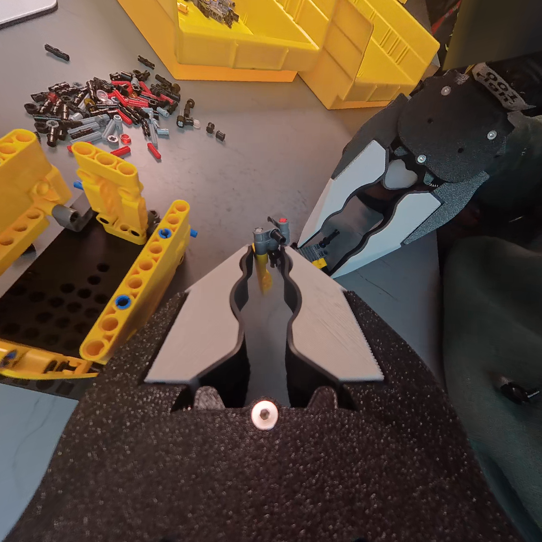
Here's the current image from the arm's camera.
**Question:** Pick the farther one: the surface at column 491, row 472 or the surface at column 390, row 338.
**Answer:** the surface at column 491, row 472

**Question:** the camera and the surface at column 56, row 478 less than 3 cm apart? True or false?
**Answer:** false

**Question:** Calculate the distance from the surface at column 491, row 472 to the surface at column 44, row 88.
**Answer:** ~44.5 cm

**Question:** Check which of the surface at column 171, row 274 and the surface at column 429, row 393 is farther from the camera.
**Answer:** the surface at column 171, row 274

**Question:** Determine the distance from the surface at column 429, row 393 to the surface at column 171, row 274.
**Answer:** ~11.7 cm

